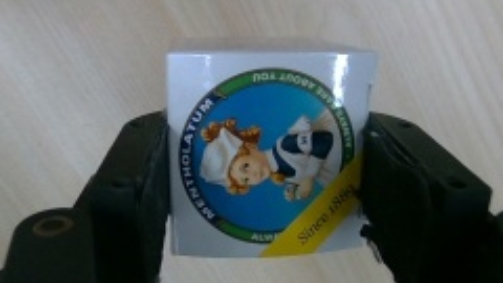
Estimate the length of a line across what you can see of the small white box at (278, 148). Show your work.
Actual size: about 4.0 cm
Edges: (170, 148), (361, 148)
Size in pixels = 361 - 170 = 191 px
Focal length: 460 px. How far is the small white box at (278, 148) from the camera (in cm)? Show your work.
Distance from the camera = focal length * actual size / size in pixels = 460 * 4.0 / 191 = 9.6 cm
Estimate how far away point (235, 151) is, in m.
0.09
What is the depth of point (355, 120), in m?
0.10
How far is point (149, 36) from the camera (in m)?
0.22
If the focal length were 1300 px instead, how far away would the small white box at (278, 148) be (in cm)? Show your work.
Distance from the camera = focal length * actual size / size in pixels = 1300 * 4.0 / 191 = 27.2 cm
